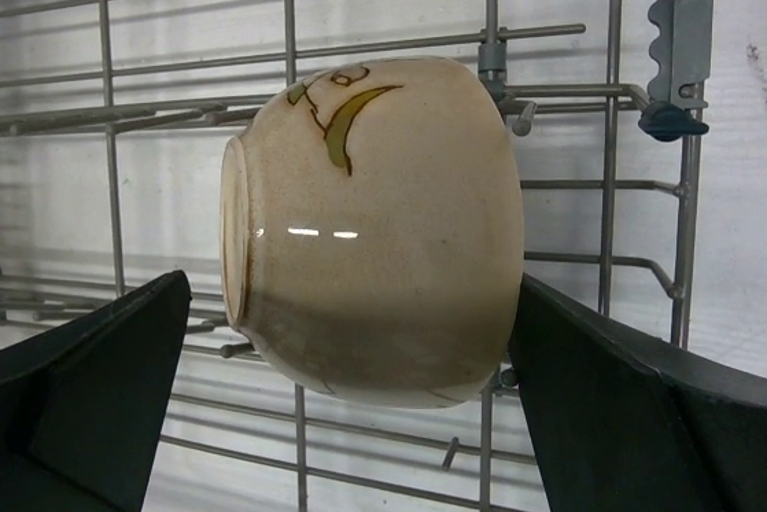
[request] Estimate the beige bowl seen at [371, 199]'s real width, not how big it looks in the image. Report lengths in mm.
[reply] About 70 mm
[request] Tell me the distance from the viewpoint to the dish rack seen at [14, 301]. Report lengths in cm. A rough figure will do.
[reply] About 34 cm
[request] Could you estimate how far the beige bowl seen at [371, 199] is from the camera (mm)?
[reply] About 120 mm
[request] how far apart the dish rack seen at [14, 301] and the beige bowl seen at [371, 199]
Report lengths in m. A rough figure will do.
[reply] About 0.32 m
